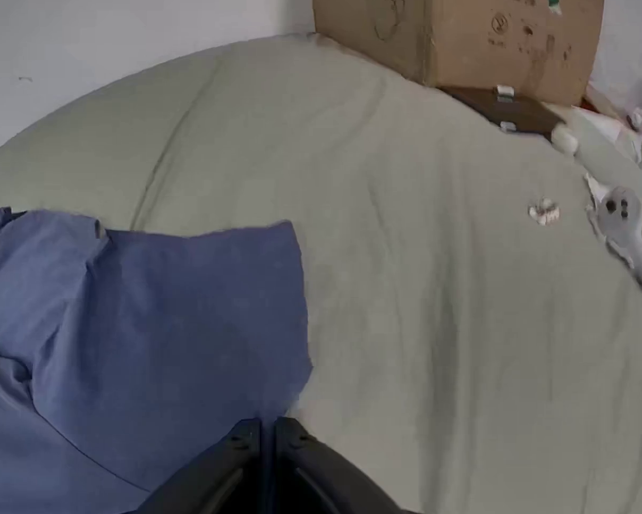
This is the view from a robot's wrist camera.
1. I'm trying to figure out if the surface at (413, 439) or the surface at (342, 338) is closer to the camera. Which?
surface at (413, 439)
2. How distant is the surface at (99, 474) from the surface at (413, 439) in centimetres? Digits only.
18.4
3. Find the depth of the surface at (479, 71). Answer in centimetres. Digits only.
45.3
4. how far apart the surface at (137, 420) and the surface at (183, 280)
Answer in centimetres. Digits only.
10.1
